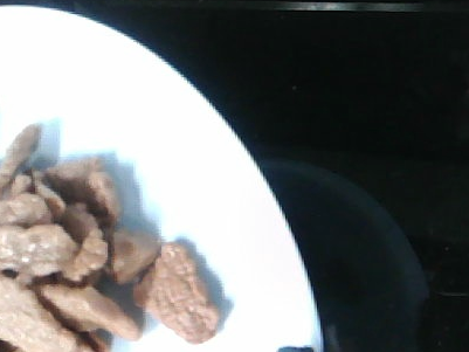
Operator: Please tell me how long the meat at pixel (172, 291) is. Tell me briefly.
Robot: Measured along its longest side, the meat at pixel (172, 291) is about 2.1 cm.
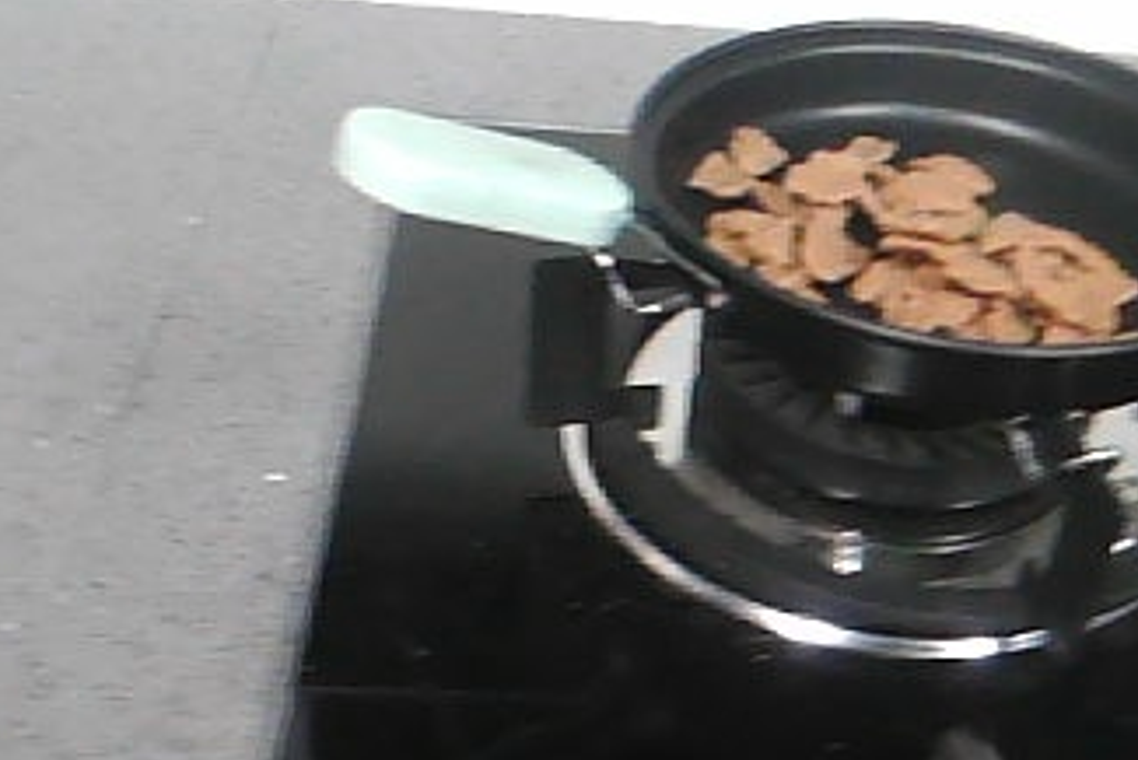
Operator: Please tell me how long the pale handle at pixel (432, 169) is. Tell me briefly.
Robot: Measured along its longest side, the pale handle at pixel (432, 169) is about 6.2 cm.
